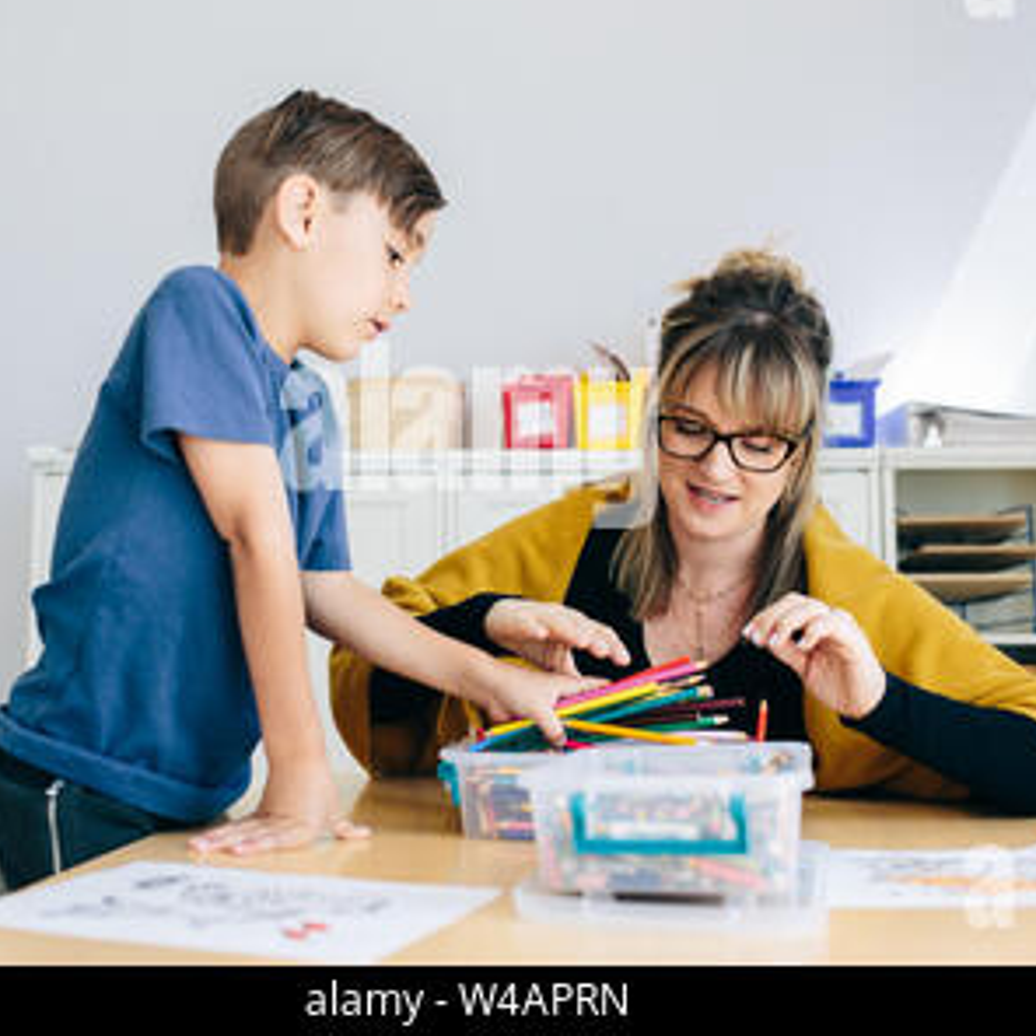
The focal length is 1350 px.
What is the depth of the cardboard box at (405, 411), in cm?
275.4
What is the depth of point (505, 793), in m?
0.944
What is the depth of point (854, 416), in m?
2.713
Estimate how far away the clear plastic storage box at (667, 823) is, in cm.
68.0
